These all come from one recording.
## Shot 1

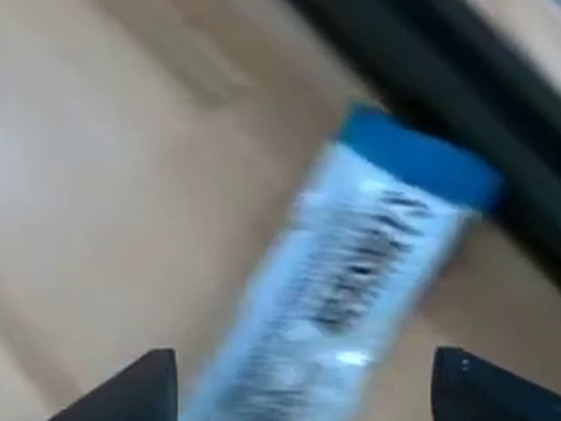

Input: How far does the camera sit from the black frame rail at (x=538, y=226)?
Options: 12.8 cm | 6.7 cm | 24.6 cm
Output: 12.8 cm
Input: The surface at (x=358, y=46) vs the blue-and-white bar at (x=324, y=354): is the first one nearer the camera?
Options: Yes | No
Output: No
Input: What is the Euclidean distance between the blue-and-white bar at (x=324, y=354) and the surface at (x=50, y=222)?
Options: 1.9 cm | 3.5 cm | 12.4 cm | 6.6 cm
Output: 6.6 cm
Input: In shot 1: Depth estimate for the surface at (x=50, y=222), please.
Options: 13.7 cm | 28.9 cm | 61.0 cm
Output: 13.7 cm
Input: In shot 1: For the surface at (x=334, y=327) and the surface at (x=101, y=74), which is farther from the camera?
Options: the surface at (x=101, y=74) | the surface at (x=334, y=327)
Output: the surface at (x=101, y=74)
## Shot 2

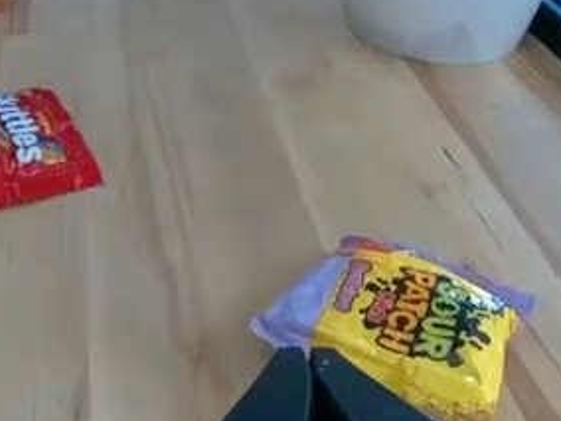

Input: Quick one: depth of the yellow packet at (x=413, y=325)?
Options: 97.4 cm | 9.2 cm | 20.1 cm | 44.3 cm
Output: 20.1 cm
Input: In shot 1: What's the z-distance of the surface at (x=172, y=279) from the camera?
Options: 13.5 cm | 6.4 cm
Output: 13.5 cm
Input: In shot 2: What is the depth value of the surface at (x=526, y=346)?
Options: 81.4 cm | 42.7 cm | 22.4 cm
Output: 22.4 cm
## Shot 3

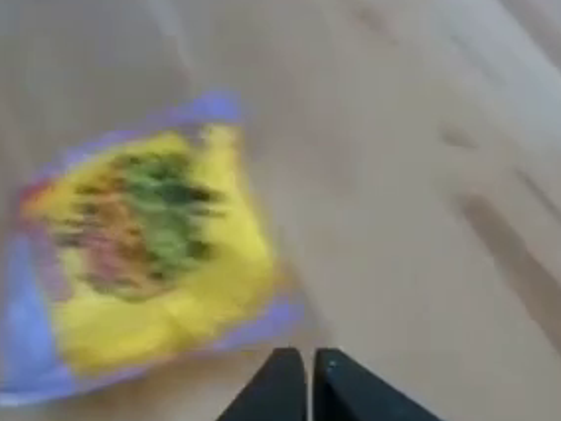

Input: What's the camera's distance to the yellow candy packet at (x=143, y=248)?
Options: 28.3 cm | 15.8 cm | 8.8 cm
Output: 15.8 cm
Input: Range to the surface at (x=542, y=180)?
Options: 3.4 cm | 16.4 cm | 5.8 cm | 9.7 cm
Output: 16.4 cm
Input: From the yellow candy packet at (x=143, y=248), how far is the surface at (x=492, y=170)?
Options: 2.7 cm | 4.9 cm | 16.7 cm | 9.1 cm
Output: 9.1 cm
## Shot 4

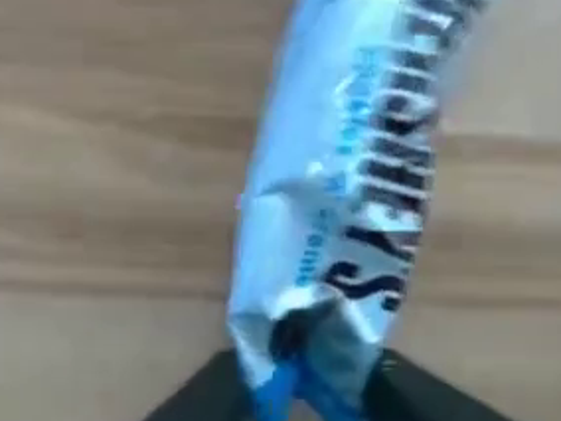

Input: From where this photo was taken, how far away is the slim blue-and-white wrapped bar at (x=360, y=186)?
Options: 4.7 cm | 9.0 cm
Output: 9.0 cm
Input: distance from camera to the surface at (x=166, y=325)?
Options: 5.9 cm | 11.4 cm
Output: 11.4 cm
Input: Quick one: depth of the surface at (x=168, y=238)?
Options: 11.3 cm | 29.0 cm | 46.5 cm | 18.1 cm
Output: 11.3 cm
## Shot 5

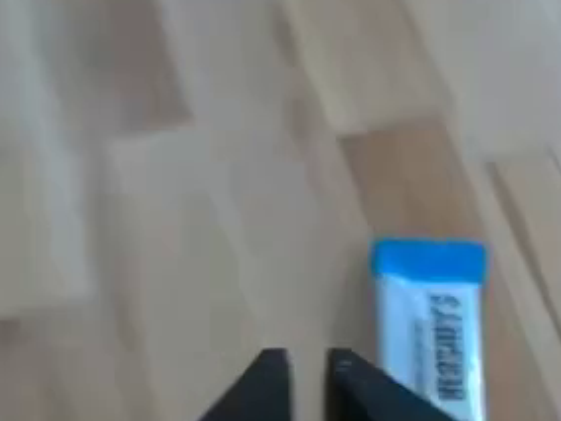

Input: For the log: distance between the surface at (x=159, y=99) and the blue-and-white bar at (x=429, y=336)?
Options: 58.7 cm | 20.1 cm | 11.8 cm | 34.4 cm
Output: 11.8 cm
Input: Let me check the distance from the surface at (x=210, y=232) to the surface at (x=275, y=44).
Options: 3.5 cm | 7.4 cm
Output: 7.4 cm
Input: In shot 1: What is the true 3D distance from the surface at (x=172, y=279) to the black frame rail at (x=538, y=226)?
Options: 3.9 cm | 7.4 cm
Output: 7.4 cm
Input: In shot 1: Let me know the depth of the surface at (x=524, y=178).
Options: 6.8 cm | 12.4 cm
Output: 12.4 cm
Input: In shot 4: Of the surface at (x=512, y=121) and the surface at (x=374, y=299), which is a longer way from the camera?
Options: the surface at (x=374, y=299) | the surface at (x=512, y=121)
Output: the surface at (x=512, y=121)
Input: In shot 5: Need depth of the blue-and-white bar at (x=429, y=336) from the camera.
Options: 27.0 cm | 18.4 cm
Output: 18.4 cm
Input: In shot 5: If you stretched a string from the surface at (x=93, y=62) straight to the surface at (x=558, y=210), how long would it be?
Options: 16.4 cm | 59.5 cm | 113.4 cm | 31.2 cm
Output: 16.4 cm
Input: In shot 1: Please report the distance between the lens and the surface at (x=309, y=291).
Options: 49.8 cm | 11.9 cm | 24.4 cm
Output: 11.9 cm
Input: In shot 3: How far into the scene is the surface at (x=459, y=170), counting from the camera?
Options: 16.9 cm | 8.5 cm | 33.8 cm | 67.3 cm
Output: 16.9 cm
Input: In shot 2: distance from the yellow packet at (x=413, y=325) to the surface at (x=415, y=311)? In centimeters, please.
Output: 0.7 cm
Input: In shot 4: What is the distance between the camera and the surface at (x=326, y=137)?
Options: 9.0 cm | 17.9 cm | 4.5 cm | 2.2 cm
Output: 9.0 cm
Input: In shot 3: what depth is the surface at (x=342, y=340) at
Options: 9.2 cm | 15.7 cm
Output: 15.7 cm
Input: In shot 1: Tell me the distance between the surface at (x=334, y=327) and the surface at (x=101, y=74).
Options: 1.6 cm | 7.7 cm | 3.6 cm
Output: 7.7 cm
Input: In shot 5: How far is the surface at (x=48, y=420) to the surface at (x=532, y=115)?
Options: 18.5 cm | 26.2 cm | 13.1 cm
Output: 18.5 cm
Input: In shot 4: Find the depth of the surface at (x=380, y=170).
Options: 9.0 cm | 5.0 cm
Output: 9.0 cm
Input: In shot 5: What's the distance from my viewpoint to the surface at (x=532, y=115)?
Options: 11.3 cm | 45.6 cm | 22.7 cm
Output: 22.7 cm
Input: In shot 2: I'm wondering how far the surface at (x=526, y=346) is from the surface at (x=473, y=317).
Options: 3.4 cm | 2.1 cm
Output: 3.4 cm
